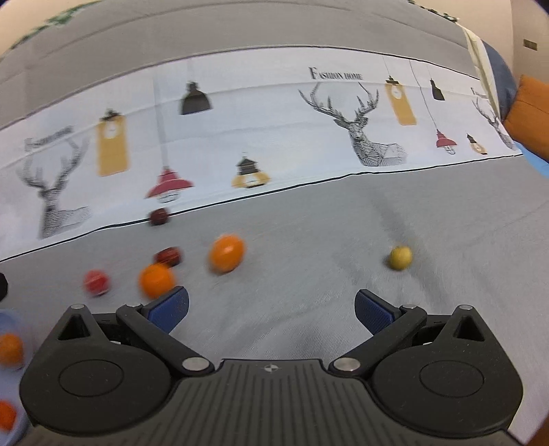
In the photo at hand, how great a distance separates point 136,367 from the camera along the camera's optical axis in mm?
50

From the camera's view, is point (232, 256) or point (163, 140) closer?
point (232, 256)

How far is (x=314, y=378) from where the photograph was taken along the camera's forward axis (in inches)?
2.06

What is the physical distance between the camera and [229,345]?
0.192 meters

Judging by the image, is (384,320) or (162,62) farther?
(162,62)

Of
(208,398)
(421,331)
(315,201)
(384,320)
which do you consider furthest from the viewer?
(315,201)

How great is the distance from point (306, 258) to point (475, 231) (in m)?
0.255

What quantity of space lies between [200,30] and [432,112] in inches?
22.30

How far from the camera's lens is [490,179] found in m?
0.397

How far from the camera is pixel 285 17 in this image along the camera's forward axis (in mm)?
405

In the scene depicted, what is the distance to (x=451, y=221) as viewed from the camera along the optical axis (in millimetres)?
302

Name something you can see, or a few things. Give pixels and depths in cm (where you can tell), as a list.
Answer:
- oranges [156,280]: 22.7 cm
- orange cushion [530,113]
- yellow fruit [400,257]: 24.3 cm

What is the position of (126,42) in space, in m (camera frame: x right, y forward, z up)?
(-0.287, 0.340, 0.368)

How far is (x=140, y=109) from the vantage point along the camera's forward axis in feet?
1.259

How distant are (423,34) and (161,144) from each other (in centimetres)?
77.5

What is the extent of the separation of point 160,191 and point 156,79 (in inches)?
8.66

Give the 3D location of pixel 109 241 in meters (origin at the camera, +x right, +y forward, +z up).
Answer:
(-0.229, 0.308, -0.016)

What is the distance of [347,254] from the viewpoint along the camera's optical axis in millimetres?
270
